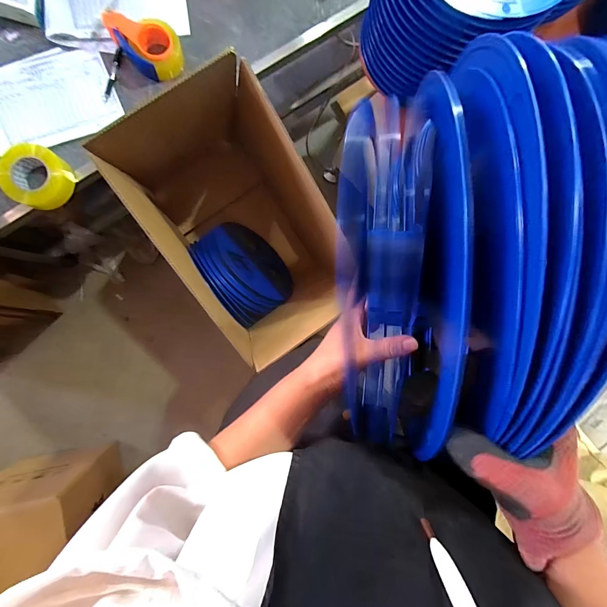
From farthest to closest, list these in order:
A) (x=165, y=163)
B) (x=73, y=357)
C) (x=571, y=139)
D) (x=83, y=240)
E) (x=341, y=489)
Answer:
1. (x=73, y=357)
2. (x=83, y=240)
3. (x=165, y=163)
4. (x=571, y=139)
5. (x=341, y=489)

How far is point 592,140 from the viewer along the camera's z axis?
1.721 feet

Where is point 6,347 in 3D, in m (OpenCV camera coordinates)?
(-1.053, 0.157, 1.116)

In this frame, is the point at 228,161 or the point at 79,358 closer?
the point at 228,161

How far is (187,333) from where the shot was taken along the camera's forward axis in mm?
1391

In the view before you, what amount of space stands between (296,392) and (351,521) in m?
0.124

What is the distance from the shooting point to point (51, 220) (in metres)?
0.944

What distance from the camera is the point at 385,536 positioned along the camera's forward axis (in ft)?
0.694

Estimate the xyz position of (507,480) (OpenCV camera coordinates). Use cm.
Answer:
(11.6, 10.1, 17.9)

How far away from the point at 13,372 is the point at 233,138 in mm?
1203

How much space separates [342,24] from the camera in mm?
853

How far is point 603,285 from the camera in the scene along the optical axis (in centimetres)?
51.6

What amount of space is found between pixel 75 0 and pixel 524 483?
121.1cm

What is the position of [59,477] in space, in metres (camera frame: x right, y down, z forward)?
(-0.823, 0.588, 1.063)

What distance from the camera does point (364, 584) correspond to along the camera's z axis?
183 mm

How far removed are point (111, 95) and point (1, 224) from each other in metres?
0.423

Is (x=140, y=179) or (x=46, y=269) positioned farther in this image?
(x=46, y=269)

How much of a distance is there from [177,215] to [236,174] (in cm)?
27.5

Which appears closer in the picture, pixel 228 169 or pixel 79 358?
pixel 228 169

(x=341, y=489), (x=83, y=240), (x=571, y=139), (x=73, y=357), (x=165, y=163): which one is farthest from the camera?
(x=73, y=357)

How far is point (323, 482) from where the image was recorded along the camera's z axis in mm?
230

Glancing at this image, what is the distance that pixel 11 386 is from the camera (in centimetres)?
121.6

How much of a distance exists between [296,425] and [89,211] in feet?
3.632
